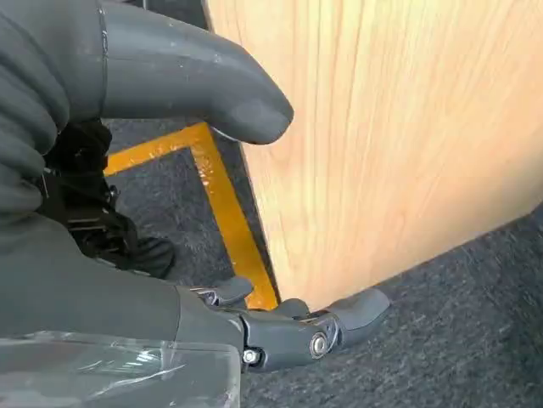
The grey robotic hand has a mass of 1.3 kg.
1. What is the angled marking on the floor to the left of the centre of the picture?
A yellow-orange line marking
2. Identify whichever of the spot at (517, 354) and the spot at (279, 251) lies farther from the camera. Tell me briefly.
Farther: the spot at (517, 354)
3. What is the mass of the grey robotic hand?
The grey robotic hand has a mass of 1.3 kg.
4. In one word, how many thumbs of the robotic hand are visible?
One
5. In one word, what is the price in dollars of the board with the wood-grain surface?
Unknown
